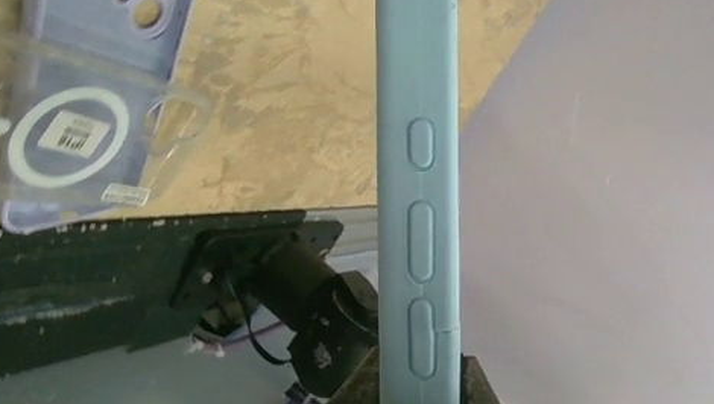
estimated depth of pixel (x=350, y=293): 53.5 centimeters
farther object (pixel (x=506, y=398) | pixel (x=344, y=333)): pixel (x=506, y=398)
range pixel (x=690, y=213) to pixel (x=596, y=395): 24.2 centimeters
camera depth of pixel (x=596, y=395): 73.2 centimeters
